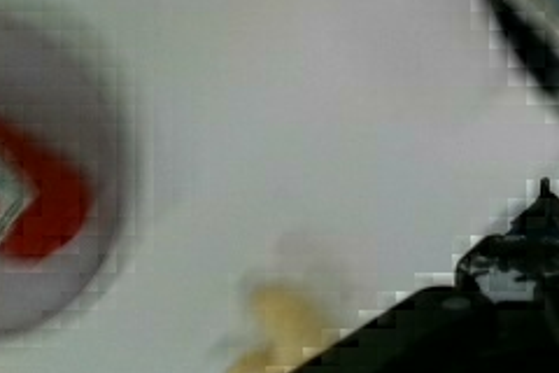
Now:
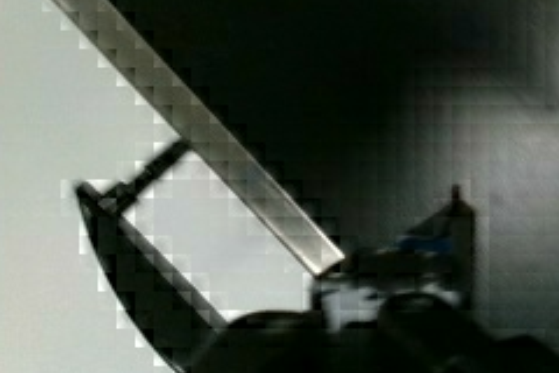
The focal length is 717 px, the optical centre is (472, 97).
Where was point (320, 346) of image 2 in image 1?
on the gripper
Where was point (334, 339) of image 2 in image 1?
on the gripper
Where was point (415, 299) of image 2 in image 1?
on the gripper
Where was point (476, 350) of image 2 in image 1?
on the gripper
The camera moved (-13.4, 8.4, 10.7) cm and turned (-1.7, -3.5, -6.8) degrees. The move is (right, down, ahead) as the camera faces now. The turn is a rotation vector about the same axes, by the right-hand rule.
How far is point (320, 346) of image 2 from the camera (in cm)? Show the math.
Match in image 1: it moves with the camera, so can't triangulate
Estimated depth ≈ 10.2 cm
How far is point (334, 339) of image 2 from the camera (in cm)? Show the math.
Match in image 1: it moves with the camera, so can't triangulate
Estimated depth ≈ 10.6 cm
